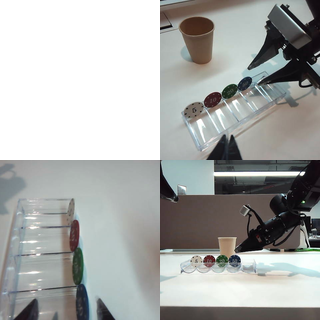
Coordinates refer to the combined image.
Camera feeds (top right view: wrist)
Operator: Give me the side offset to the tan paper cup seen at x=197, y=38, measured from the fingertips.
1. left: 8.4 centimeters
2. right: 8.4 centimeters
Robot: 1
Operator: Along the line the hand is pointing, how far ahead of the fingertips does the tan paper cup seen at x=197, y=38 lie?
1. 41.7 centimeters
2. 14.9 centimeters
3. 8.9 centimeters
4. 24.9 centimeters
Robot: 4
